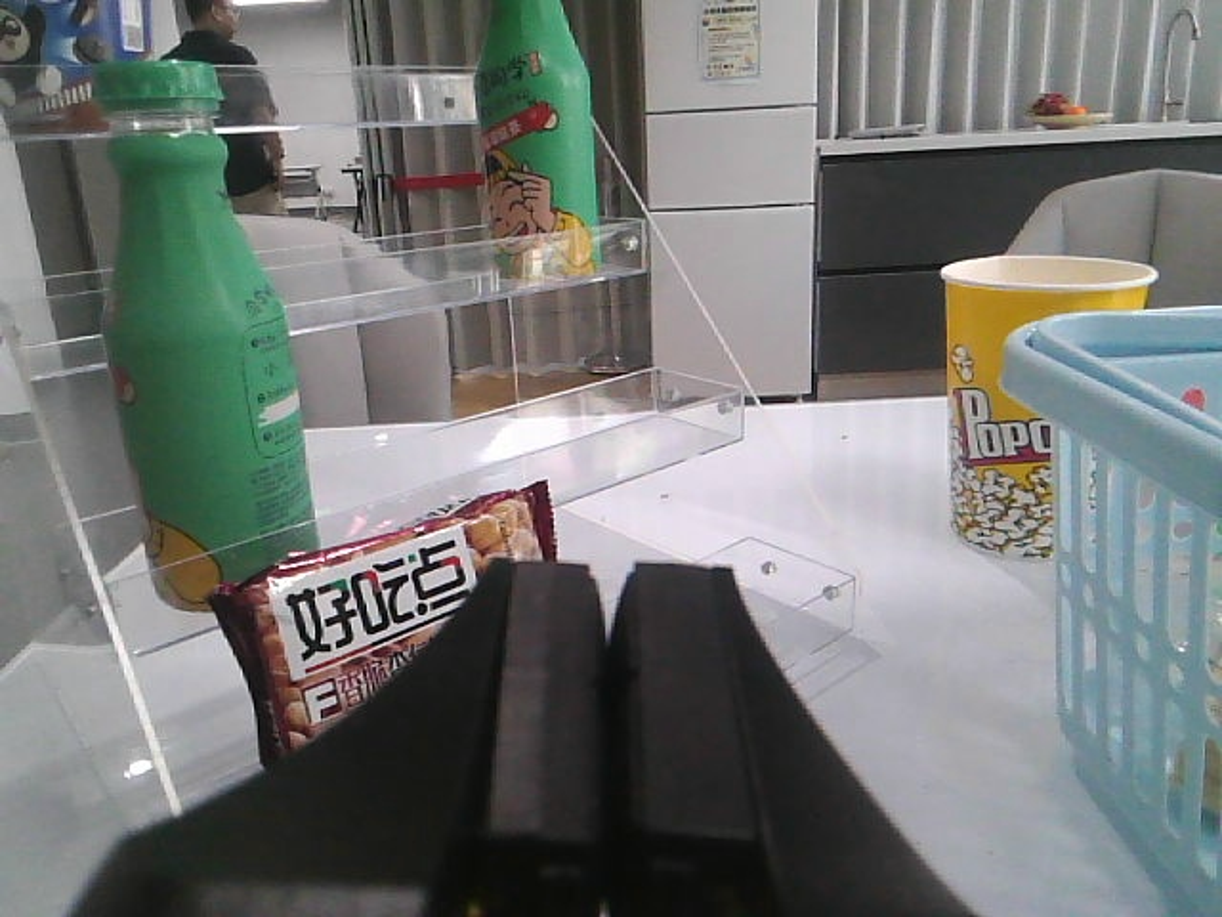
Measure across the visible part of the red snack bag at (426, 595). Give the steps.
Actual size ~ 13.4 cm
Endpoints: (244, 675), (555, 540)
Size in pixels = sqrt((555 - 244)**2 + (675 - 540)**2) = 339 px
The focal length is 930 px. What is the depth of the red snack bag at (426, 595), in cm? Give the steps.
Depth = focal length * actual size / size in pixels = 930 * 13.4 / 339 = 36.8 cm
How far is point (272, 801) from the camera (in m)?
0.064
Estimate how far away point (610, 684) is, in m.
0.092
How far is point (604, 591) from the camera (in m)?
0.592
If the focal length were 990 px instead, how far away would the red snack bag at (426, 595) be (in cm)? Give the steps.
Depth = focal length * actual size / size in pixels = 990 * 13.4 / 339 = 39.1 cm
